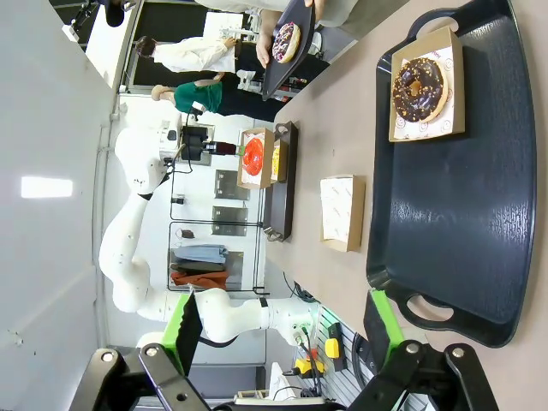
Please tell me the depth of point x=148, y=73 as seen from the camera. 410.4 centimeters from the camera.
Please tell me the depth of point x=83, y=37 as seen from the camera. 338.5 centimeters from the camera.
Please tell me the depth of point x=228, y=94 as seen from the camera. 282.4 centimeters from the camera.
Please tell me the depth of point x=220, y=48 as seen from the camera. 211.7 centimeters from the camera.
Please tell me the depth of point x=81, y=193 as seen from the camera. 315.7 centimeters from the camera.
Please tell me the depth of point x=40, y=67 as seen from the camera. 179.6 centimeters from the camera.
